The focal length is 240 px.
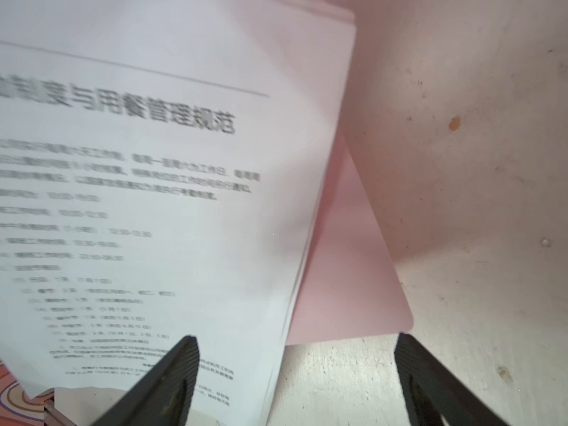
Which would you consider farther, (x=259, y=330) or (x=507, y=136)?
(x=259, y=330)

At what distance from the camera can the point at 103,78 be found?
0.100m

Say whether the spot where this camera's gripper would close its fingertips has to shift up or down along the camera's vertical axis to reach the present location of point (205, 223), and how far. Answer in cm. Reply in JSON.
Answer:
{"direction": "up", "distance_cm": 4.5}

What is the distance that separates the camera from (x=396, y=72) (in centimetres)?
16.2

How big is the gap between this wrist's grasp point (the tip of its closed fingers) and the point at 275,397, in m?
0.153

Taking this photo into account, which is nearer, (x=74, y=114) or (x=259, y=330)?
(x=74, y=114)

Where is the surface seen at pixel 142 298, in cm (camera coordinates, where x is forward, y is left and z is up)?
(16.3, 9.3, -5.3)

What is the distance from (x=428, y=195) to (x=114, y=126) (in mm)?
174

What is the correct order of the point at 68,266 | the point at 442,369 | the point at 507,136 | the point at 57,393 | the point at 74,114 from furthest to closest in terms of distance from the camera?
the point at 57,393 → the point at 68,266 → the point at 507,136 → the point at 74,114 → the point at 442,369

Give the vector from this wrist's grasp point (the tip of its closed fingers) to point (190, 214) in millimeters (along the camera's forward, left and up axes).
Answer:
(35, 53, 49)

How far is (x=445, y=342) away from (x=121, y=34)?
217 mm

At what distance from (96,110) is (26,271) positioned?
117 millimetres

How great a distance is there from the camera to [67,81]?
100 mm

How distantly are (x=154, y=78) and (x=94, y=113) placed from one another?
0.031 m

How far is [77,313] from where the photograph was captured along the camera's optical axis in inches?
6.83

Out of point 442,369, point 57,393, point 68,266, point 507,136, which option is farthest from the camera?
point 57,393

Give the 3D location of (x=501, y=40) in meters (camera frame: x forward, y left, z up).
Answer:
(0.131, -0.125, 0.093)

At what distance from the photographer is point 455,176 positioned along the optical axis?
141 mm

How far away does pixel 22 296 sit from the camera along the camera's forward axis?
16.4 centimetres

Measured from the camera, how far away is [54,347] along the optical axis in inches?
7.65

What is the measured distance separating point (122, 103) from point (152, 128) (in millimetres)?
14

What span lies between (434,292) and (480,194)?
62 millimetres

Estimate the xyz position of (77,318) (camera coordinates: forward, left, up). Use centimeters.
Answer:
(17.6, 14.6, -7.0)

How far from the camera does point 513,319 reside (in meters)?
0.124

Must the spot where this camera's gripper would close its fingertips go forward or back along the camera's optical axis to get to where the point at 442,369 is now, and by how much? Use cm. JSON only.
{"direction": "back", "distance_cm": 2.5}

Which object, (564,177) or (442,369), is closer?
(442,369)

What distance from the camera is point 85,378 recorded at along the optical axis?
8.51 inches
